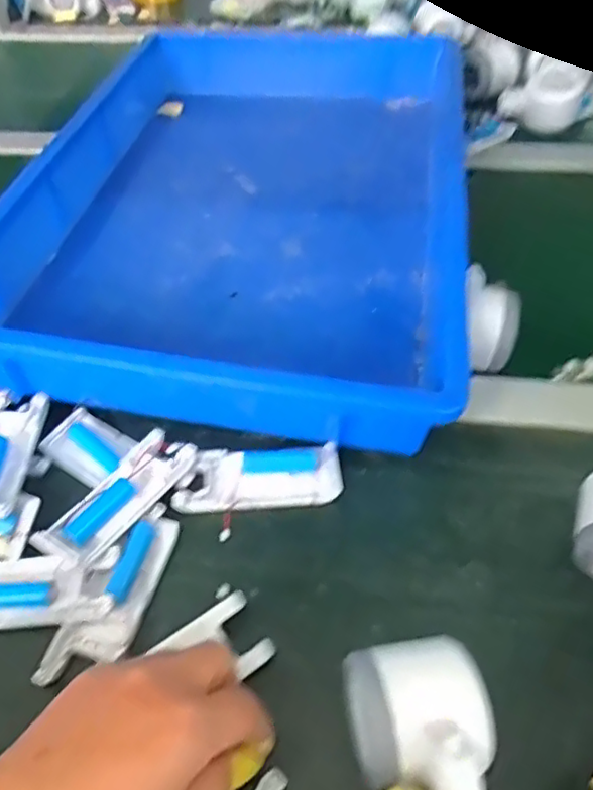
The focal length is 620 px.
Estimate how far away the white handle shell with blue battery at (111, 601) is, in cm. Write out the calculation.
Endpoints: (152, 511), (61, 676)
True span ≈ 10.9 cm
Apparent span = sqrt((152 - 61)^2 + (676 - 511)^2) = 188 px
Distance = focal length * true span / apparent span = 620 * 10.9 / 188 = 35.9 cm
